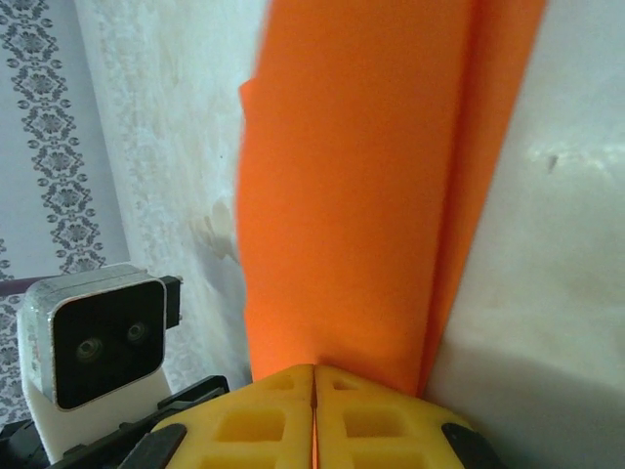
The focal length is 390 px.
For this image, is the camera closer to the paper at (351,195) or not, when compared with the spot at pixel (555,144)?
Answer: No.
For this image, is the camera closer to the spot at pixel (138,228) or not, when compared with the spot at pixel (422,289)?
Answer: No.
For this image, is the camera closer to the spot at pixel (350,256) or not, when compared with the spot at pixel (16,326)?
Answer: Yes.
How far would I have to move to get from the spot at pixel (54,401) to the paper at (351,195) in a straight line, in centimeters?
Answer: ~12.5cm.
Tell me how far into the scene the spot at pixel (54,401) sits, measured from the camera. Report lengths in centimeters.
Answer: ~12.8cm.
I want to know how far the spot at pixel (233,204) is from the camera. Report lengths in centimeters.
Answer: ~14.8cm.
Measure how far the spot at pixel (350,256) and the spot at pixel (16,326) are from each other. Report lengths in centimeters.
Answer: ~73.0cm.
